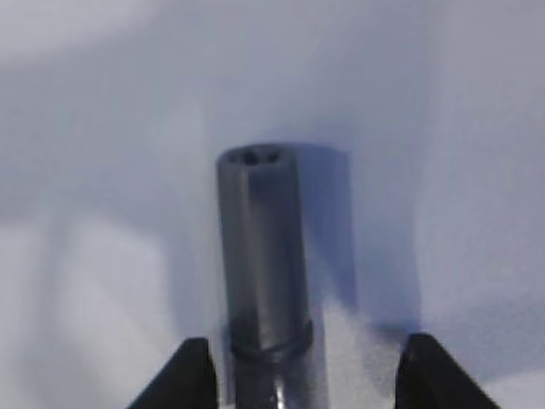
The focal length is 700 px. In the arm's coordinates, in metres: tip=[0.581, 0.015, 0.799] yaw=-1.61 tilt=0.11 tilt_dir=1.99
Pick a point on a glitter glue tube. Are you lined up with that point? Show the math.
Glitter glue tube: at (273, 382)
Spot straight below the gripper: (302, 357)
Error right in the image ~ -0.003 m
Error up in the image ~ 0.006 m (measured in the arm's xy plane; from this camera angle, the point appears below the landing spot)
Image right, in the arm's axes = (cos(yaw), sin(yaw)) = (cos(-1.61), sin(-1.61)) = (-0.039, -0.999)
Image up, in the arm's axes = (-sin(yaw), cos(yaw)) = (0.999, -0.039)
Move = error right * image right + error up * image up = -0.003 * (-0.039, -0.999) + 0.006 * (0.999, -0.039) = (0.006, 0.003) m
Goal = tip + move = (0.581, 0.015) + (0.006, 0.003) = (0.587, 0.018) m
Length of the move = sqrt(0.006**2 + 0.003**2) = 0.007 m
Lined up (within 0.02 m)? 0.007 < 0.02, so yes
